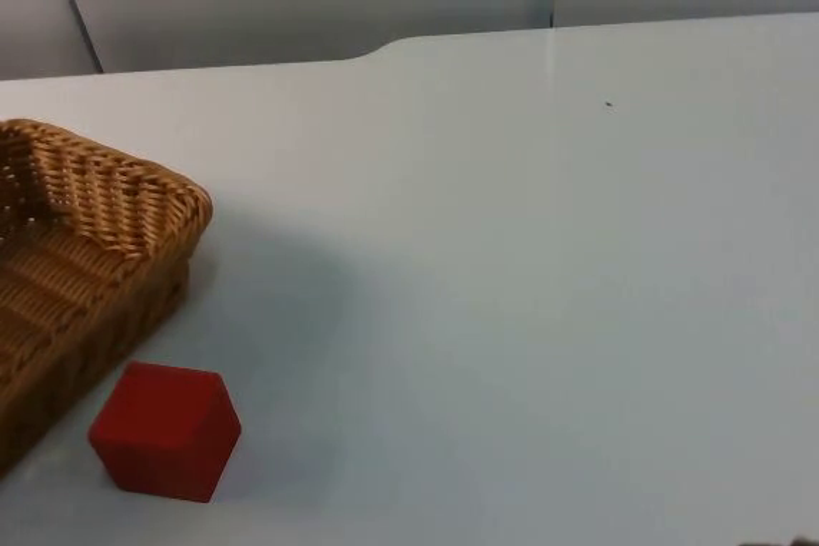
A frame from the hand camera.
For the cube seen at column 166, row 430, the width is 2.8 in.
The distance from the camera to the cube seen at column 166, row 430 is 16.5 in.
